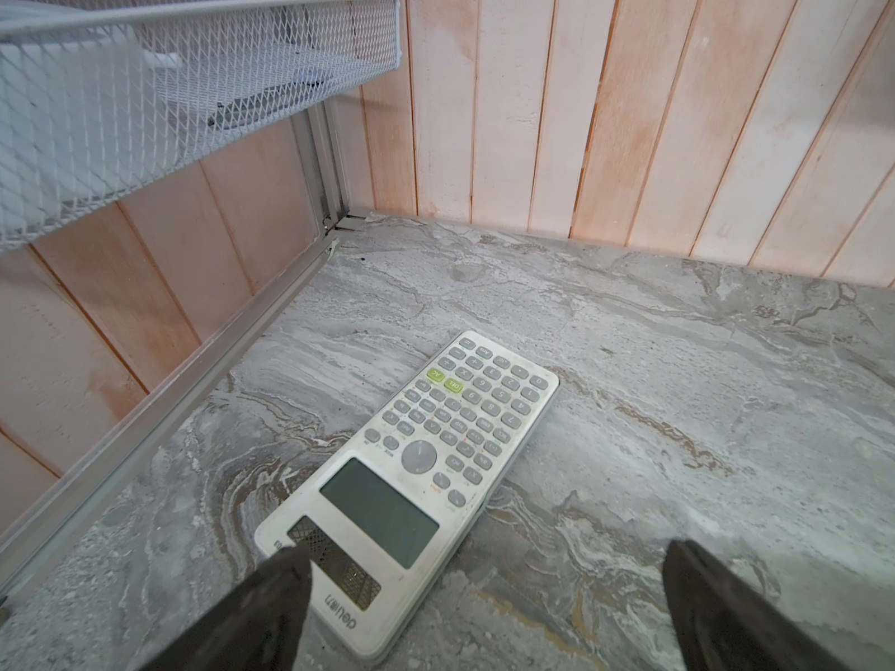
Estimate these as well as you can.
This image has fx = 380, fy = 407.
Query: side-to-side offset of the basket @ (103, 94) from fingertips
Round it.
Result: left by 13 centimetres
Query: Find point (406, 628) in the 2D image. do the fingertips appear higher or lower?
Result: higher
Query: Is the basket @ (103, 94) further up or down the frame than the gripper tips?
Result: up
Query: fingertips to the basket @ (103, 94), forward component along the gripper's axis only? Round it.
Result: 8 centimetres
